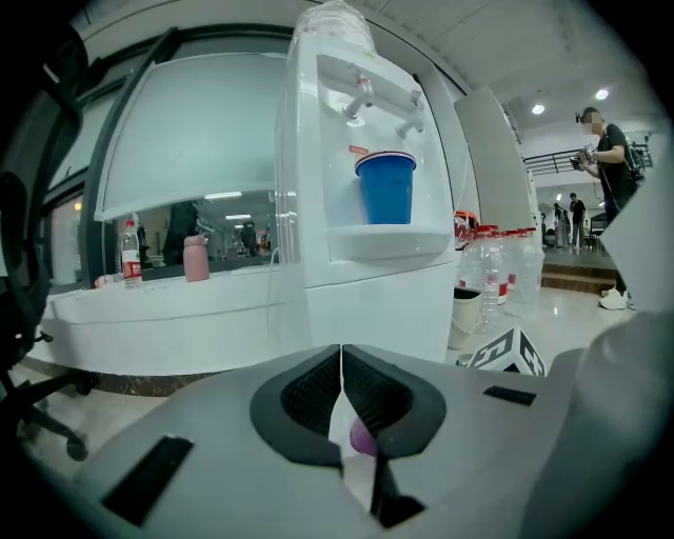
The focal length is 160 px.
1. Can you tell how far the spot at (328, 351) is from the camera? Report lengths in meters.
About 0.097 m.
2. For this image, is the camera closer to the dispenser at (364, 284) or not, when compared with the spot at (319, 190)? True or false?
False.
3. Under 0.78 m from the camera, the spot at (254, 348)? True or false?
True.
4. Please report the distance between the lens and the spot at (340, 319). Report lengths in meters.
About 0.169 m.
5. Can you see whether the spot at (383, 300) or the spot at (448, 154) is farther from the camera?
The spot at (448, 154).
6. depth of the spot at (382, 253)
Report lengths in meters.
About 0.175 m.
